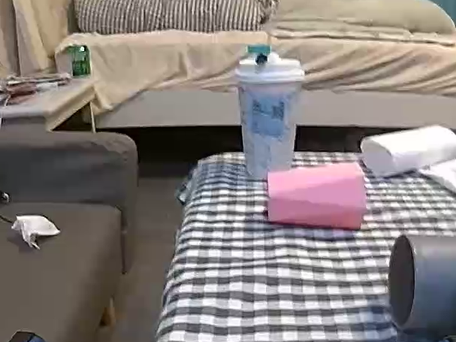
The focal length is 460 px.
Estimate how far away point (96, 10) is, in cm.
173.3
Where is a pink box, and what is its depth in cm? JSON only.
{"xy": [309, 195], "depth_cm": 44.6}
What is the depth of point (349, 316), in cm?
34.2
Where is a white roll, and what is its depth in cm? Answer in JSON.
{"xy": [388, 154], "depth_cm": 57.5}
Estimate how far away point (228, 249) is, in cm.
42.7
